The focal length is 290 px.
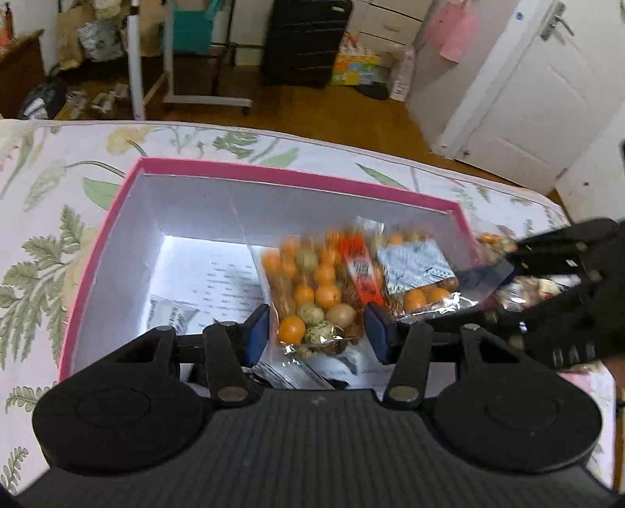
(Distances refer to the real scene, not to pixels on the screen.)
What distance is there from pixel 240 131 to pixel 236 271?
0.231 meters

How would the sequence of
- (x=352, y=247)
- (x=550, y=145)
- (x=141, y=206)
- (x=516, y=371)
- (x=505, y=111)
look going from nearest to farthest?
(x=516, y=371) → (x=352, y=247) → (x=141, y=206) → (x=505, y=111) → (x=550, y=145)

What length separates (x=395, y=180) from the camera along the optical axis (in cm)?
41.3

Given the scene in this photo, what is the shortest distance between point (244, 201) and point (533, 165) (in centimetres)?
175.8

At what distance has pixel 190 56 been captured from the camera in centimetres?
101.0

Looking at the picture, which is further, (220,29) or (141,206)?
(220,29)

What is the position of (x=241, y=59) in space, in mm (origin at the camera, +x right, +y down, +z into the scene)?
(-411, -994, 1337)

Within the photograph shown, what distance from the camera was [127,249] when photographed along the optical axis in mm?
197

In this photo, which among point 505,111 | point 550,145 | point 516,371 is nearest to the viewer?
point 516,371

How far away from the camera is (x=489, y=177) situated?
138.5 cm

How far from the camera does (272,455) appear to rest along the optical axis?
0.043 meters

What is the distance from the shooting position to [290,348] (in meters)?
0.154

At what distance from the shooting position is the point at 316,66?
127.6 cm

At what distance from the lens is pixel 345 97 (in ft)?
4.639

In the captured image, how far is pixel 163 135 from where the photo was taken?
0.357 meters

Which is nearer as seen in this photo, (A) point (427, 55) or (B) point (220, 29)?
(B) point (220, 29)

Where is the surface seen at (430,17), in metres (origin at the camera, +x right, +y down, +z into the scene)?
(0.628, -1.234, 1.162)

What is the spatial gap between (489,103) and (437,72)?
33.9 centimetres

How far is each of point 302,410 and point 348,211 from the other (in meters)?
0.210

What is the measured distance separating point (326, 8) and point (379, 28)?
0.449 m

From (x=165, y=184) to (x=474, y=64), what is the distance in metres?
1.310

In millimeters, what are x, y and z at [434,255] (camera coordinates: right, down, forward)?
(81, 10, 190)

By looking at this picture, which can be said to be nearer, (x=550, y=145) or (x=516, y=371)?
(x=516, y=371)
